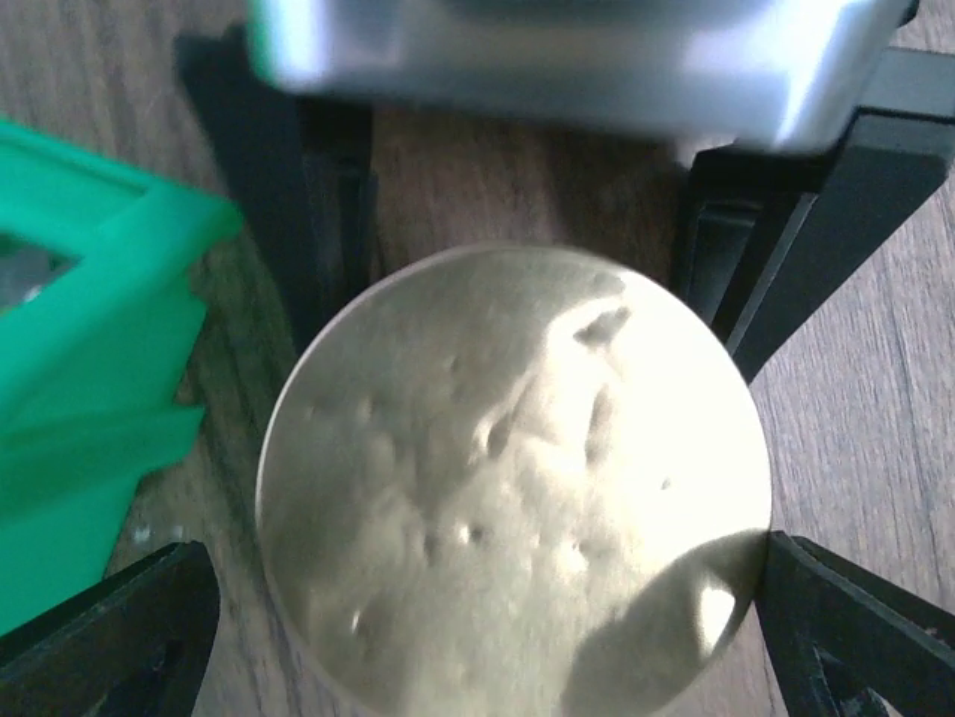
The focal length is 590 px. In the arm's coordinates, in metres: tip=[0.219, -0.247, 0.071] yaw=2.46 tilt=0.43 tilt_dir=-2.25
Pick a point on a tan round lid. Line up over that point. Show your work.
Tan round lid: at (512, 501)
Spot straight below the gripper: (487, 576)
Offset right in the picture ≈ 0.004 m
Offset up in the picture ≈ 0.014 m
Picture right, in the arm's axes = (cos(yaw), sin(yaw)) = (cos(2.46), sin(2.46)) = (-0.777, 0.630)
Picture up, in the arm's axes = (-sin(yaw), cos(yaw)) = (-0.630, -0.777)
Move = offset right × picture right + offset up × picture up = 0.004 × (-0.777, 0.630) + 0.014 × (-0.630, -0.777) = (-0.012, -0.008) m
Goal = tip + move = (0.219, -0.247) + (-0.012, -0.008) = (0.207, -0.255) m
Length of the move = √((-0.012)² + (-0.008)²) = 0.014 m
Lined up before the move (within 0.02 m)? 0.014 < 0.02, so yes
